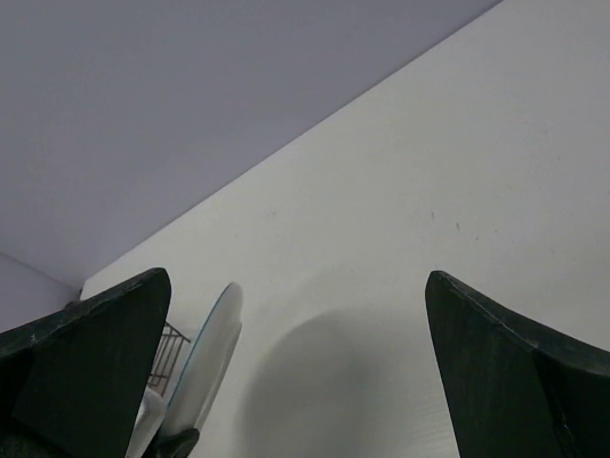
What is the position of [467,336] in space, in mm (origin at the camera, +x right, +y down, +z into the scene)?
(40, 26, 110)

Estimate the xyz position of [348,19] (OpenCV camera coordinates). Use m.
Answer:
(0.064, -0.305, 0.646)

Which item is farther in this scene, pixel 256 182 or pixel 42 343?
pixel 256 182

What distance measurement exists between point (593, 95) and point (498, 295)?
0.797 feet

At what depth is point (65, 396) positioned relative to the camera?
9.0 centimetres

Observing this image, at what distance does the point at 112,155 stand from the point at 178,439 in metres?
0.59

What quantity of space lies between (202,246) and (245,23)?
374mm

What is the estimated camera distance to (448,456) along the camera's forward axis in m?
0.38

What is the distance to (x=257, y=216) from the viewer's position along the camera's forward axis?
0.74 meters

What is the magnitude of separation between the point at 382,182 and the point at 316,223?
0.11 meters

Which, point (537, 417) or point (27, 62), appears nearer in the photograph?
point (537, 417)

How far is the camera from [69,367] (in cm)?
9.1

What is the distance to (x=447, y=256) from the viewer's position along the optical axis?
476 millimetres

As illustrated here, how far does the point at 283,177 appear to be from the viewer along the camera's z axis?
0.75 metres

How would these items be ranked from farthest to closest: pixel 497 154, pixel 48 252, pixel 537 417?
pixel 48 252 → pixel 497 154 → pixel 537 417

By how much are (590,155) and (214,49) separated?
20.32 inches

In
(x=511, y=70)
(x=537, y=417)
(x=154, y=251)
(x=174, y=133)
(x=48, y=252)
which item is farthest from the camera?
(x=48, y=252)

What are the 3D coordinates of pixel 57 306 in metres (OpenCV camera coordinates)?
(-0.563, 0.177, 1.024)

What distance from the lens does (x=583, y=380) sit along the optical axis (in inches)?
2.48

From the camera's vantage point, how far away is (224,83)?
70.9cm

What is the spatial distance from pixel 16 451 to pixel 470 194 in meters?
0.49

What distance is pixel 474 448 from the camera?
10.5 cm

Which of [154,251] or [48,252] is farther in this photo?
[48,252]
